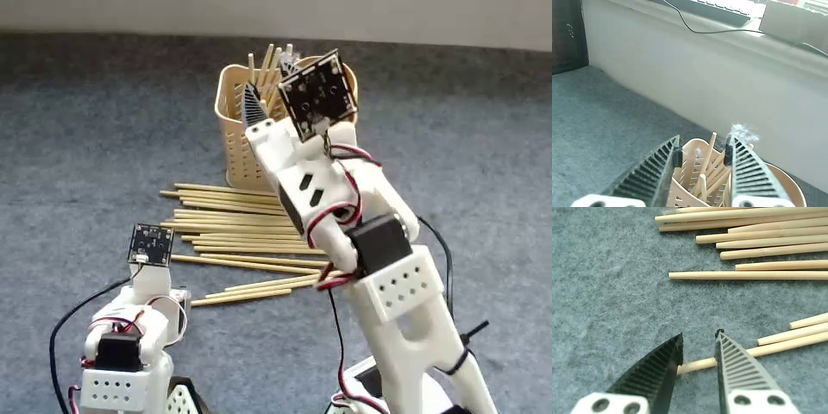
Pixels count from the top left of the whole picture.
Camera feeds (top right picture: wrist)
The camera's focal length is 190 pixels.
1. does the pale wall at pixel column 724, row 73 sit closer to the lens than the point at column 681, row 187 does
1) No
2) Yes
1)
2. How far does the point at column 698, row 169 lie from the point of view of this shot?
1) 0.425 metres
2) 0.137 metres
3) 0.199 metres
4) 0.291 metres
4)
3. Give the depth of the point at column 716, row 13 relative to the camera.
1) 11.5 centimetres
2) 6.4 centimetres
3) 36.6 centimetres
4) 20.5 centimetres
3)
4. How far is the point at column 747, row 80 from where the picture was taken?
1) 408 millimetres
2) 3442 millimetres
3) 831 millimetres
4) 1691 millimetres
1)
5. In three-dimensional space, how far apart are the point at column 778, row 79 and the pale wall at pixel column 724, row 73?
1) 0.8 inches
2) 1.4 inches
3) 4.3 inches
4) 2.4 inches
3)
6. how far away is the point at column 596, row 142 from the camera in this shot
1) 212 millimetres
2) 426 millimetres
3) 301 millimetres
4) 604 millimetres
2)
